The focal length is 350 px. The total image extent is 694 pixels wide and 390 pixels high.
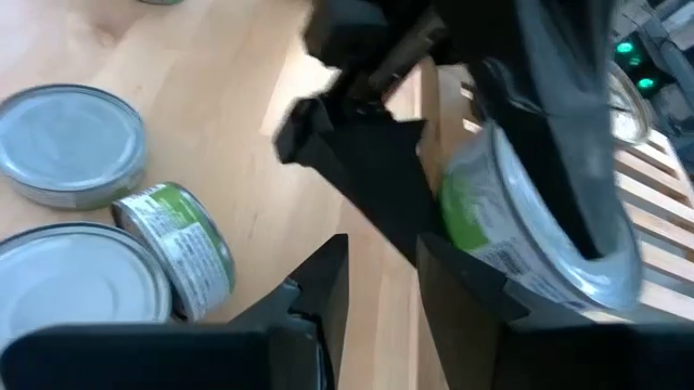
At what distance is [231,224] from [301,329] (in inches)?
9.71

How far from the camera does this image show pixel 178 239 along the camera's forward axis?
183mm

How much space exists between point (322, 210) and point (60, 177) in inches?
7.71

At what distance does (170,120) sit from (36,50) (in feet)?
0.379

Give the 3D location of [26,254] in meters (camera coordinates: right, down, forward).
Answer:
(-0.147, 0.027, 0.163)

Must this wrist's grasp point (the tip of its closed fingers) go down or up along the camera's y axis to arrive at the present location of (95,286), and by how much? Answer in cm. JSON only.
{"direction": "down", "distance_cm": 2.5}

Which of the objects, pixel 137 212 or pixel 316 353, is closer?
pixel 316 353

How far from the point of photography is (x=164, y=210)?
18.8 centimetres

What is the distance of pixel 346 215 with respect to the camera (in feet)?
1.120

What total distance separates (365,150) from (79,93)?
226 mm

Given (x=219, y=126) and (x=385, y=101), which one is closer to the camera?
(x=385, y=101)

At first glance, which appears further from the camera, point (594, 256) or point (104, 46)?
point (104, 46)

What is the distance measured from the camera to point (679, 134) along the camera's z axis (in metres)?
2.450

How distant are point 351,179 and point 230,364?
0.117 meters

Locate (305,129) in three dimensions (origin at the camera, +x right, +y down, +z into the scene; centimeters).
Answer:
(-1.8, -3.2, 17.0)

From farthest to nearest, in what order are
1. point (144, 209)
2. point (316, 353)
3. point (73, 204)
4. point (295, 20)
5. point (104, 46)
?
point (295, 20), point (104, 46), point (73, 204), point (144, 209), point (316, 353)

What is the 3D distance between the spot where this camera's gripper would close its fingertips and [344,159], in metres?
0.055

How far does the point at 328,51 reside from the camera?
13.4 centimetres

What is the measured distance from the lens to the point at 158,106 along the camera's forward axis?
0.311 m

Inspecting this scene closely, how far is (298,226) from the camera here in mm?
314

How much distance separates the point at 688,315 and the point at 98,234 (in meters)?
0.320

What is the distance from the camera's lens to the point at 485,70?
0.296ft

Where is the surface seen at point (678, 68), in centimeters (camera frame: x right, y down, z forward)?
(227.2, -87.0, 237.8)

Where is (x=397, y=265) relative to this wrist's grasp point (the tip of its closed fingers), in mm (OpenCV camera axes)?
(41, 48, 231)

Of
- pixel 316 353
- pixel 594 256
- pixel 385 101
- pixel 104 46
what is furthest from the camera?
pixel 104 46

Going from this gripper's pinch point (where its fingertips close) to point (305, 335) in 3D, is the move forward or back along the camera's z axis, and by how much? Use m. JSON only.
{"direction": "back", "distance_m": 0.052}

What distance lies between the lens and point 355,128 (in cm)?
16.1
